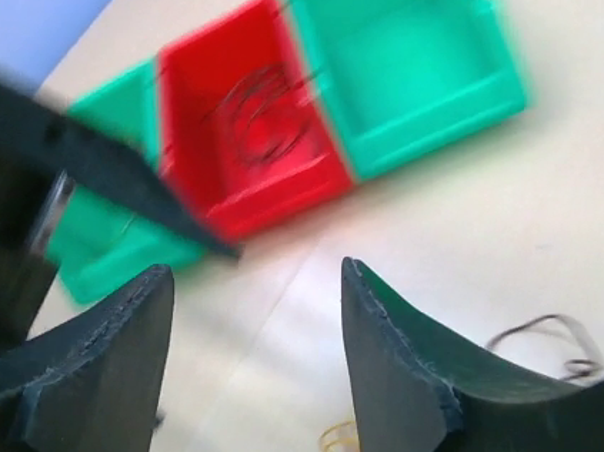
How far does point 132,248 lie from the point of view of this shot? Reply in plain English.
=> From the lens, point 132,248 is about 0.416 metres away.
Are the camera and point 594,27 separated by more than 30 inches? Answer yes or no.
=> No.
